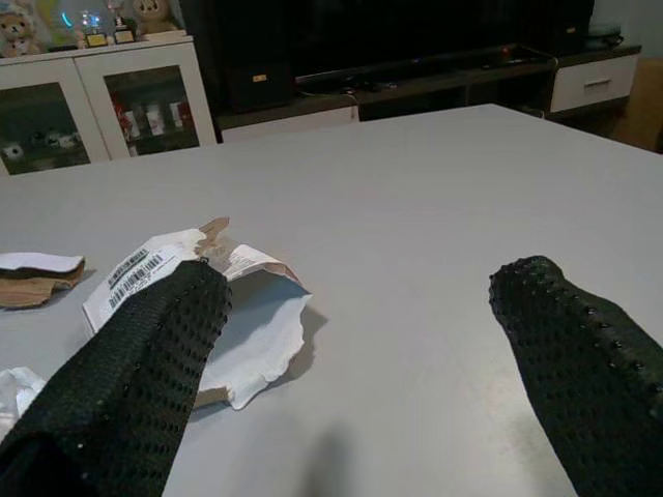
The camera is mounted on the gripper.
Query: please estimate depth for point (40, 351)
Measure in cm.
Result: Along the camera's viewing axis, point (40, 351) is 23 cm out.
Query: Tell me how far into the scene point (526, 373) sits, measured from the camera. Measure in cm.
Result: The estimated depth of point (526, 373) from the camera is 9 cm.
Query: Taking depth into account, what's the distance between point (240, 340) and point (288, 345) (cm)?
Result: Measured in 3D, the distance from point (240, 340) to point (288, 345) is 2 cm.
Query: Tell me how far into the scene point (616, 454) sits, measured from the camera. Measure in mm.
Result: Point (616, 454) sits 64 mm from the camera.
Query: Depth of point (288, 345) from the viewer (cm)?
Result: Point (288, 345) appears at a camera distance of 20 cm.
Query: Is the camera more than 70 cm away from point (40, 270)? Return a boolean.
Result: false
